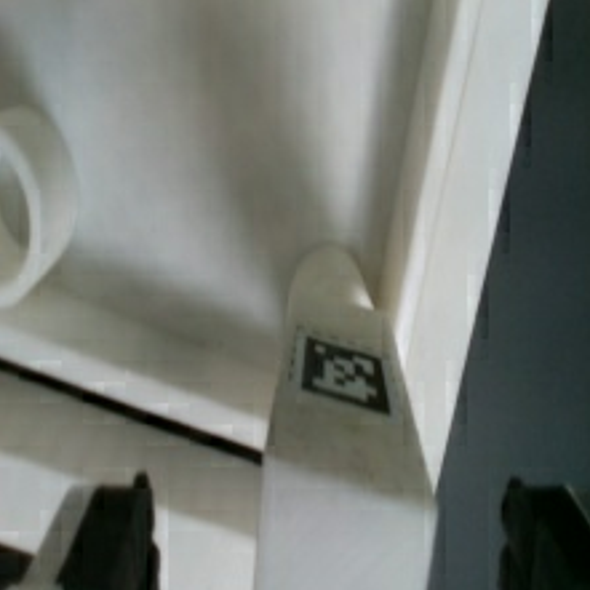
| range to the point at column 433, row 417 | 15.6cm |
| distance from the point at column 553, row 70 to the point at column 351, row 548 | 14.8cm |
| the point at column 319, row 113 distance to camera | 16.1cm |
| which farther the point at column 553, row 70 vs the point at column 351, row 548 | the point at column 553, row 70 |
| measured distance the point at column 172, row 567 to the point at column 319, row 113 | 10.9cm |
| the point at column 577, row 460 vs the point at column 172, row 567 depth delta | 4.3cm |
